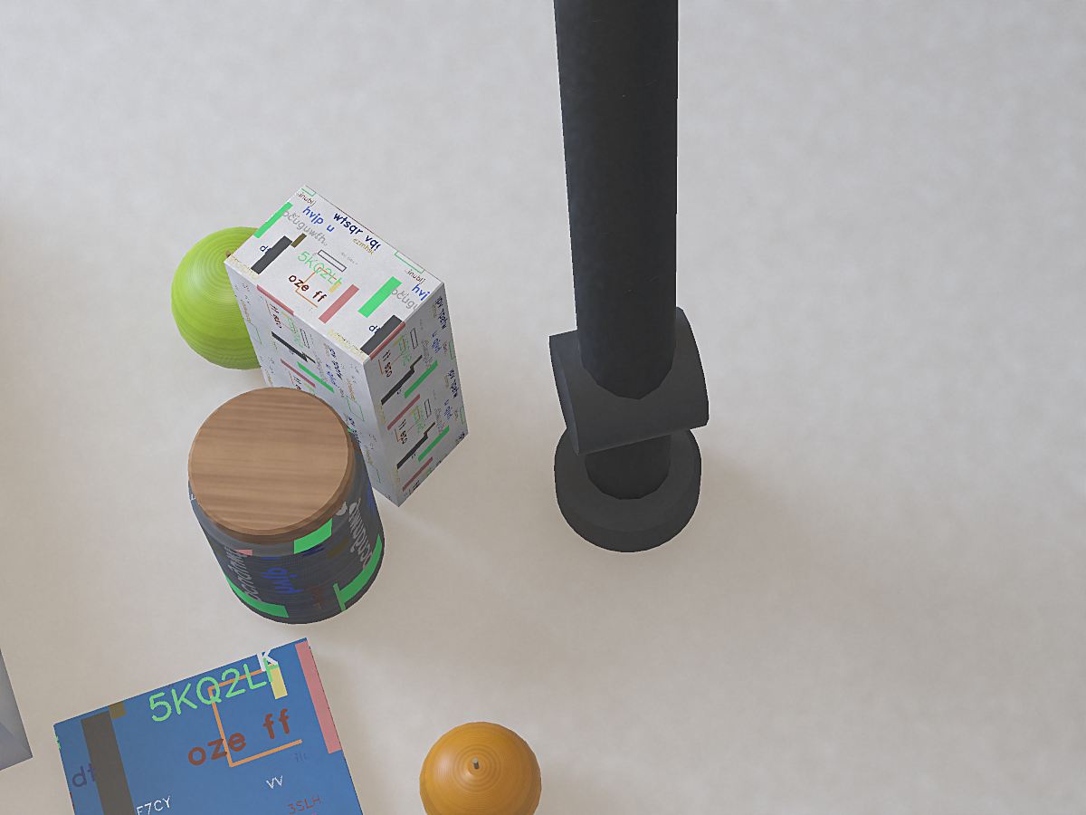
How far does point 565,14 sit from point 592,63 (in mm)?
22

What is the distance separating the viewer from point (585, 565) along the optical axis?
995 millimetres

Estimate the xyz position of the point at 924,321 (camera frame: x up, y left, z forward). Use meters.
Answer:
(0.048, -0.215, 1.057)

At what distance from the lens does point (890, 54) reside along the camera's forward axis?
1145 millimetres

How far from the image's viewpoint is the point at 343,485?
897mm

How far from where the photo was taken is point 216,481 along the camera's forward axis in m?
0.899

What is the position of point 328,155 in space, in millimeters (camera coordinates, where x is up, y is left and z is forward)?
(152, 129, 1126)

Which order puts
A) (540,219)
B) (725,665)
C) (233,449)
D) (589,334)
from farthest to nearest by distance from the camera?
1. (540,219)
2. (725,665)
3. (233,449)
4. (589,334)

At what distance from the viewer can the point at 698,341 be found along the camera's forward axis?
3.465ft

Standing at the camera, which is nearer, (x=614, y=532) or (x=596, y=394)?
(x=596, y=394)

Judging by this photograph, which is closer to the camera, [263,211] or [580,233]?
[580,233]

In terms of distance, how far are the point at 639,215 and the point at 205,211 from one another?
424mm

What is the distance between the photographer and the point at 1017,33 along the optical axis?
45.24 inches

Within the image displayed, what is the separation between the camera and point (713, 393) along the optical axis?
104.1cm

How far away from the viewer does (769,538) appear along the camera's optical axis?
0.998 m

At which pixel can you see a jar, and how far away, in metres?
(286,504), 0.892 metres

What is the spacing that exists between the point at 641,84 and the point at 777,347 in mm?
379

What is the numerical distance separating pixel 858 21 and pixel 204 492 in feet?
1.717
